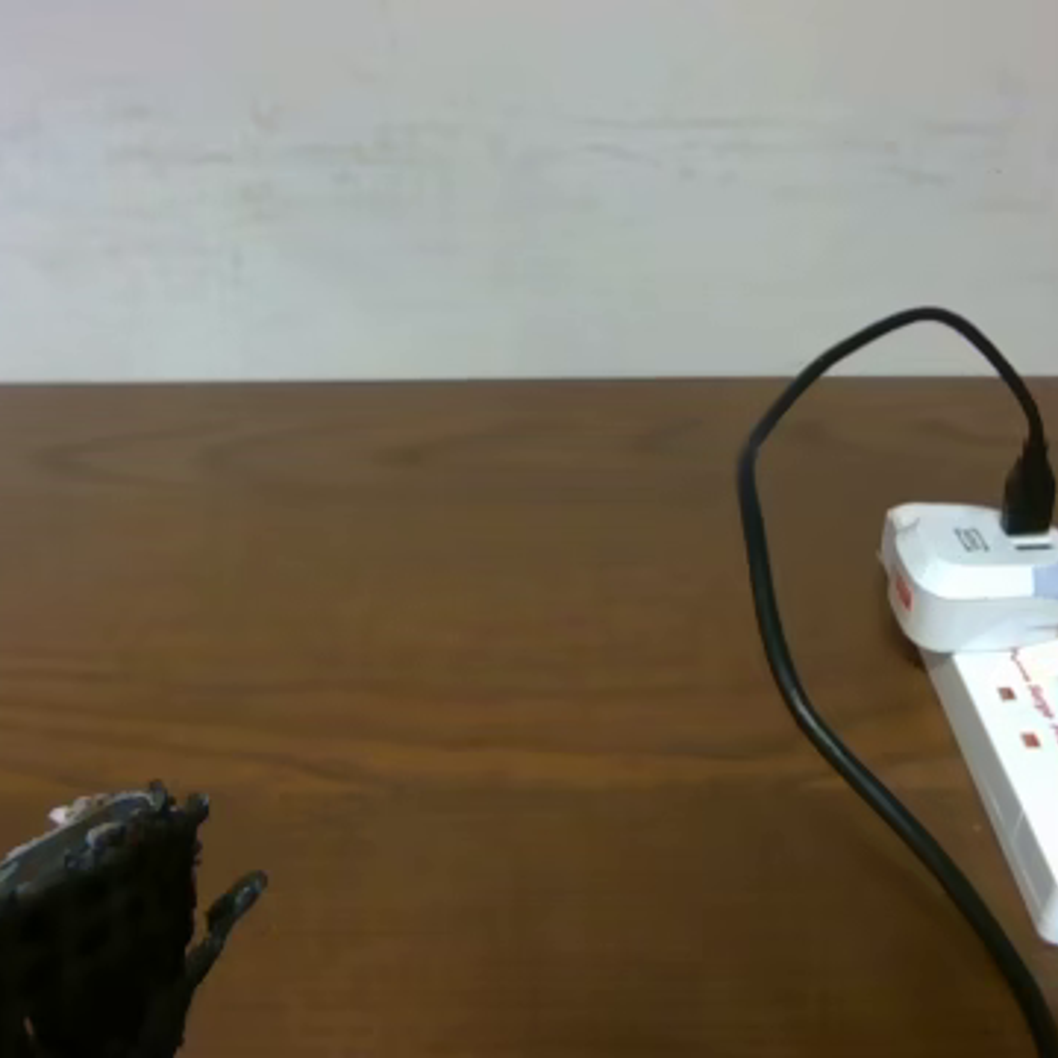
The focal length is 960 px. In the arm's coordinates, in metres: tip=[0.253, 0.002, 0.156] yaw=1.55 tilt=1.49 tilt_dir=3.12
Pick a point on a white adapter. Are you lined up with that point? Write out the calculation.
White adapter: pixel (980, 568)
Where the gripper would land if lowered straight down: below the picture
Offset right in the picture ~ 0.113 m
Offset up in the picture ~ 0.220 m
Picture right, in the arm's axes = (cos(yaw), sin(yaw)) = (cos(1.55), sin(1.55)) = (0.021, 1.000)
Picture up, in the arm's axes = (-sin(yaw), cos(yaw)) = (-1.000, 0.021)
Move = offset right * picture right + offset up * picture up = 0.113 * (0.021, 1.000) + 0.220 * (-1.000, 0.021) = (-0.218, 0.118) m
New position = tip + move = (0.253, 0.002) + (-0.218, 0.118) = (0.035, 0.120) m
Length of the move = sqrt((-0.218)**2 + 0.118**2) = 0.248 m
Lined up (within 0.02 m)? 0.248 >= 0.02, so no
